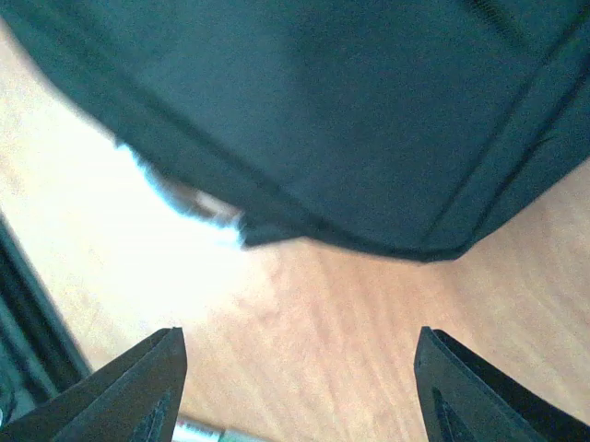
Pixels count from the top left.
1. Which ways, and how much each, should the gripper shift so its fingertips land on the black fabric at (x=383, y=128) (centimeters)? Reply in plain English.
Move 4.5 cm to the right, 3.2 cm up and 12.9 cm forward.
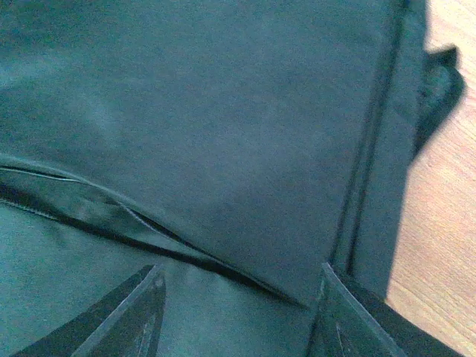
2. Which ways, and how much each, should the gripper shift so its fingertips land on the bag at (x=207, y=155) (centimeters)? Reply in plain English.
Move 2.4 cm to the left, 0.1 cm up and 10.8 cm forward.
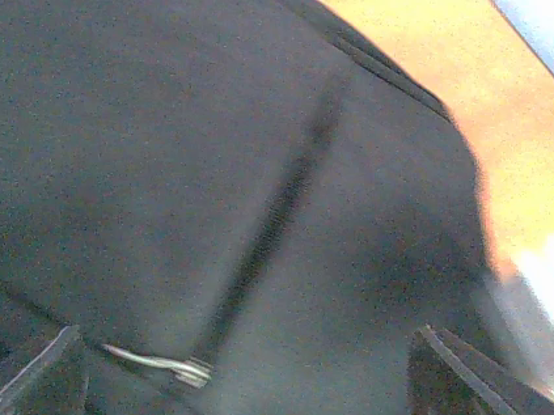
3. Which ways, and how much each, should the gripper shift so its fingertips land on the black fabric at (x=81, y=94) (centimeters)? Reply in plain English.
Move 6.7 cm to the left, 1.4 cm up and 12.8 cm forward.
